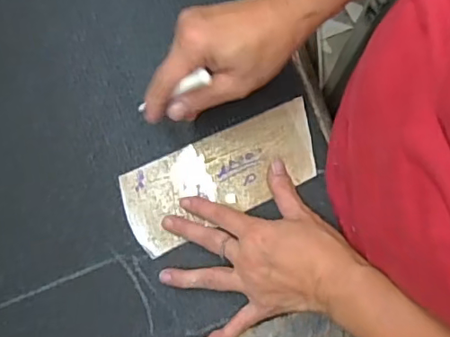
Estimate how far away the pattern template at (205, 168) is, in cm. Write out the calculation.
Edges: (127, 222), (311, 139)
Physical span ≈ 16.8 cm
Span in the image = sqrt((311 - 127)^2 + (222 - 139)^2) = 202 px
Focal length ≈ 540 px
Depth = focal length * physical span / span in the image = 540 * 16.8 / 202 = 44.9 cm
